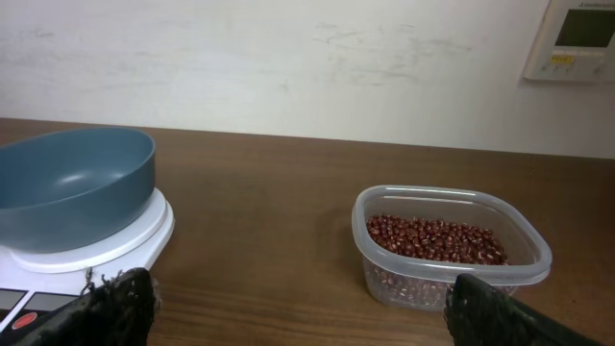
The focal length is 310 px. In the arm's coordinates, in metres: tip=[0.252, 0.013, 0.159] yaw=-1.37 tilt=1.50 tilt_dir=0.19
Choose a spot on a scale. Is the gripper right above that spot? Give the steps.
Scale: at (41, 277)
Where the gripper would land: below the picture
Gap right in the picture ~ -0.232 m
Gap up in the picture ~ 0.130 m
Picture right, in the arm's axes = (cos(yaw), sin(yaw)) = (cos(-1.37), sin(-1.37)) = (0.199, -0.980)
Picture up, in the arm's axes = (-sin(yaw), cos(yaw)) = (0.980, 0.199)
Move = gap right * picture right + gap up * picture up = -0.232 * (0.199, -0.980) + 0.130 * (0.980, 0.199) = (0.081, 0.253) m
New position = tip + move = (0.252, 0.013) + (0.081, 0.253) = (0.333, 0.266) m
Length of the move = sqrt(0.081**2 + 0.253**2) = 0.266 m
Lined up (within 0.02 m)? 0.266 >= 0.02, so no
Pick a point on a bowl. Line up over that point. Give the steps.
Bowl: at (78, 172)
Where the gripper would land: below the picture
Gap right in the picture ~ -0.269 m
Gap up in the picture ~ 0.257 m
Picture right, in the arm's axes = (cos(yaw), sin(yaw)) = (cos(-1.37), sin(-1.37)) = (0.199, -0.980)
Picture up, in the arm's axes = (-sin(yaw), cos(yaw)) = (0.980, 0.199)
Move = gap right * picture right + gap up * picture up = -0.269 * (0.199, -0.980) + 0.257 * (0.980, 0.199) = (0.198, 0.315) m
New position = tip + move = (0.252, 0.013) + (0.198, 0.315) = (0.450, 0.328) m
Length of the move = sqrt(0.198**2 + 0.315**2) = 0.372 m
Lined up already (within 0.02 m)? 0.372 >= 0.02, so no
